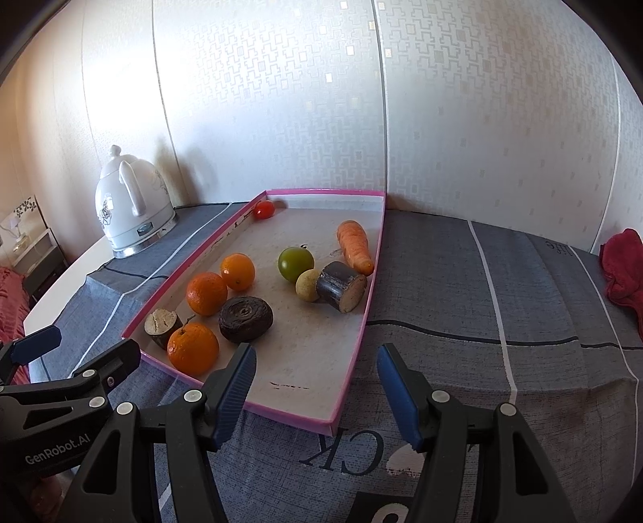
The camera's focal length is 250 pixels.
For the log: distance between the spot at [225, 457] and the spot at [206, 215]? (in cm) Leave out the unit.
39.0

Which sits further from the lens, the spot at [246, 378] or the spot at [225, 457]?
spot at [225, 457]

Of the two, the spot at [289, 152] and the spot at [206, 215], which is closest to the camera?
spot at [289, 152]

